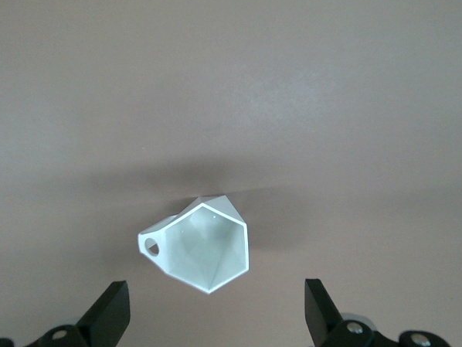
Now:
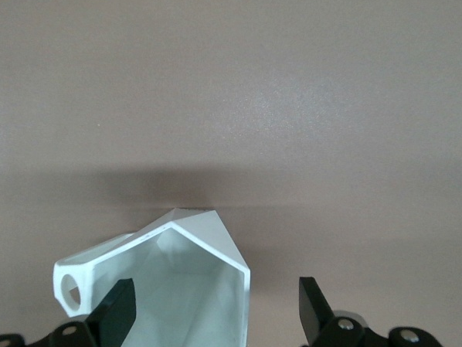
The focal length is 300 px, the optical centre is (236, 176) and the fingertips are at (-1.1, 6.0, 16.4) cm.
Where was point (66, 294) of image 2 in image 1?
[148, 249]
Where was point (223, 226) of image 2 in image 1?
[232, 205]
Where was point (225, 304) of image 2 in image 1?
[237, 251]
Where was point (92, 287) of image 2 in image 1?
[165, 243]
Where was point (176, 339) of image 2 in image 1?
[212, 268]
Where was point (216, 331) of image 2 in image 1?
[233, 264]
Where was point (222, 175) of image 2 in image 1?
[230, 167]
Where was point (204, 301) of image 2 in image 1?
[225, 250]
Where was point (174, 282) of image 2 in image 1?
[205, 242]
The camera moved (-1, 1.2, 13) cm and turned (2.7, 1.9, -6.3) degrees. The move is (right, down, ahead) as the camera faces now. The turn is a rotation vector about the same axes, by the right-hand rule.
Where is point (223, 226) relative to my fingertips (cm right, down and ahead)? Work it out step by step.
In image 1: (232, 205)
Lens distortion: small
With the camera's turn undone = (232, 205) rotated by (-2.7, -1.9, 6.3) degrees = (218, 218)
Shift in y = 218 − 226 = -8 px, too small to triangulate
Depth ≈ 22.0 cm
Right of the camera = (x − centre x) × depth ÷ focal length = (223 − 236) × 22.0 ÷ 300 = -1.0 cm
Down from the camera = (y − centre y) × depth ÷ focal length = (226 − 176) × 22.0 ÷ 300 = 3.7 cm
From the fingertips = (right, down, depth) − fingertips = (-1.0, 3.7, 22.0) − (-1.1, 6.0, 16.4) = (0.1, -2.3, 5.6) cm
Is that point where the fingertips would close? no
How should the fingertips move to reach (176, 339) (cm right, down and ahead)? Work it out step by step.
In image 1: (212, 268)
Lens distortion: small
With the camera's turn undone = (212, 268) rotated by (-2.7, -1.9, 6.3) degrees = (191, 280)
Shift in y = 280 − 339 = -59 px
Pixels from centre = 280 − 176 = 104 px
Depth = (focal length × move down − pixels from centre × move ahead) ÷ shift = (300 × 1.2 − 104 × 13) ÷ (-59) = (360 − 1352) ÷ (-59) = -992 ÷ (-59) = 16.8 cm
Right of the camera = (x − centre x) × depth ÷ focal length = (176 − 236) × 16.8 ÷ 300 = -3.4 cm
Down from the camera = (y − centre y) × depth ÷ focal length = (339 − 176) × 16.8 ÷ 300 = 9.1 cm
From the fingertips = (right, down, depth) − fingertips = (-3.4, 9.1, 16.8) − (-1.1, 6.0, 16.4) = (-2.3, 3.1, 0.4) cm
Is that point where the fingertips would close? no
